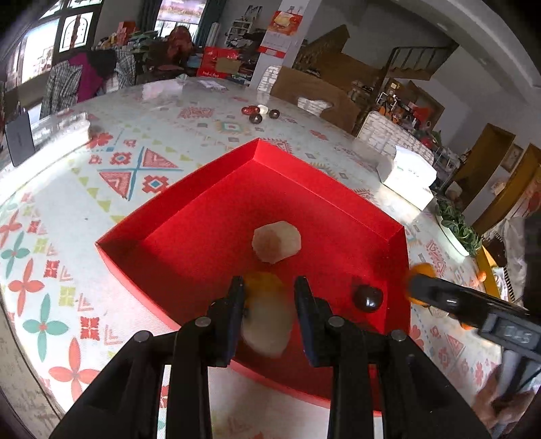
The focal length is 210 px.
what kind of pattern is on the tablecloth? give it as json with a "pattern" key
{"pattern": "colorful flowers and geometric shapes such as triangles on a white background"}
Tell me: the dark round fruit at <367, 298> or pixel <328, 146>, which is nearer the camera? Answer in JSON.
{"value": "dark round fruit at <367, 298>"}
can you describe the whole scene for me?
a table with a patterned cloth has an open red container on it, with a few round and pale objects inside and black gripper fingers in front. a hand is at the right edge, and a white box and some greenery sit further back on the table. behind it there are chairs, windows and what looks like a wooden staircase.
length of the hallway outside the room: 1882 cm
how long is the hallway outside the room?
the hallway outside the room is 1882 cm long.
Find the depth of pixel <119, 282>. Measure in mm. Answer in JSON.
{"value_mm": 121}
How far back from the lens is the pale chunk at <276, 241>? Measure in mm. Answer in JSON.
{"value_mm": 160}
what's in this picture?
a black gripper is reaching into a red box holding a few small items, on a table with a colorful patterned cloth.
